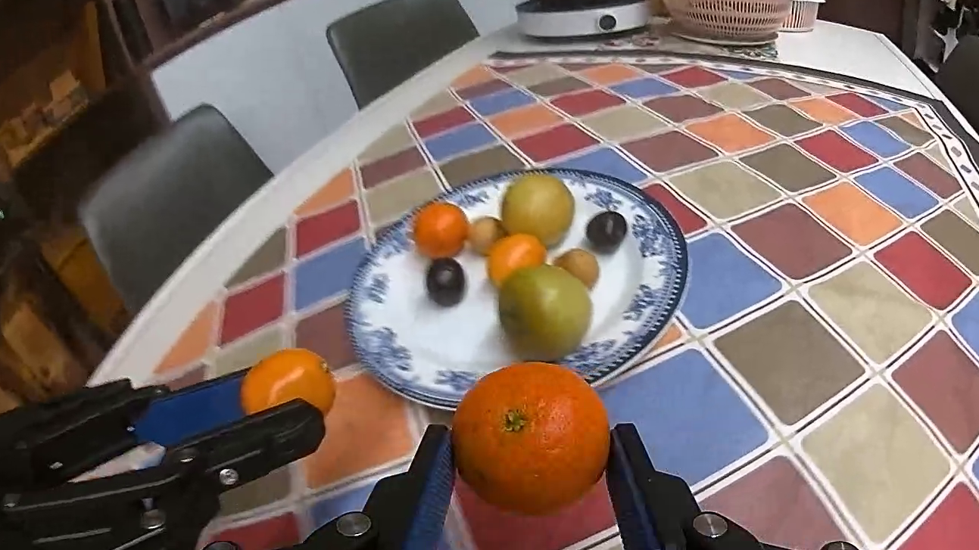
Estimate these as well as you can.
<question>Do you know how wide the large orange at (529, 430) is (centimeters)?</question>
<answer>It's about 3.9 cm across.</answer>
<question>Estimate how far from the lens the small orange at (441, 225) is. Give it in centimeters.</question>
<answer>The small orange at (441, 225) sits about 30.5 cm away.</answer>
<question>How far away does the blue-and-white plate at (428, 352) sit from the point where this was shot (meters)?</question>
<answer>Depth: 0.261 m.</answer>
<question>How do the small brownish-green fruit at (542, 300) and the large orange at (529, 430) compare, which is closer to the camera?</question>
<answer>The large orange, it seems.</answer>
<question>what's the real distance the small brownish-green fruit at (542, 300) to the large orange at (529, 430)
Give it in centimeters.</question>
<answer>Best guess: 11.8 cm.</answer>
